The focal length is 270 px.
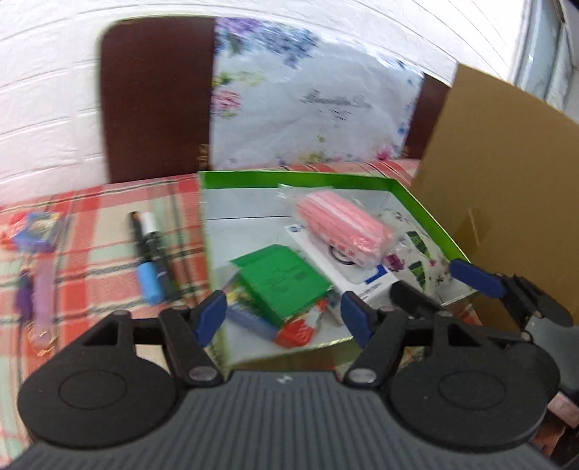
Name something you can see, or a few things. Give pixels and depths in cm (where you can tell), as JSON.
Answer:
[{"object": "plaid cloth", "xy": [98, 253], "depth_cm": 25.0}, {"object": "small green box", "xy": [286, 281], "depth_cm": 22.5}, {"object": "small packet", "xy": [36, 231]}]

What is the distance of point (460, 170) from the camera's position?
31.5 cm

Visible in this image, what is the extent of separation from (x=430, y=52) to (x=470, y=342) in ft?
2.296

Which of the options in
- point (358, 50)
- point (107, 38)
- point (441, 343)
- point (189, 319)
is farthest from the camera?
point (358, 50)

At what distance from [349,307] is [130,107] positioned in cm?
37.3

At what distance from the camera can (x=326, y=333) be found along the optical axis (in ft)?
0.757

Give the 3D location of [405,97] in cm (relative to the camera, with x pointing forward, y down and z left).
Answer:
(51.1, -30.9, -27.8)

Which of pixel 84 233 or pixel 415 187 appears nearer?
pixel 84 233

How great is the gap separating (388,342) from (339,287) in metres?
0.166

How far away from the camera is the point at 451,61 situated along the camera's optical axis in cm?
52.0

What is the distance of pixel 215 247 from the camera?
0.290 meters

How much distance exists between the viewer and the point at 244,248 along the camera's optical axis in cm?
29.8

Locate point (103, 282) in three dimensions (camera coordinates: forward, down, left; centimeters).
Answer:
(22.5, 4.9, 17.9)

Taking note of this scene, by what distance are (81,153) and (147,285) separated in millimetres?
269

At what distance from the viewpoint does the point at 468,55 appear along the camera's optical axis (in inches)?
20.72

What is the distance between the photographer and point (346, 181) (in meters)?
0.346

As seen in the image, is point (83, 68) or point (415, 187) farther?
point (415, 187)

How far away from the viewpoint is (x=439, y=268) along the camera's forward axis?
0.273 m
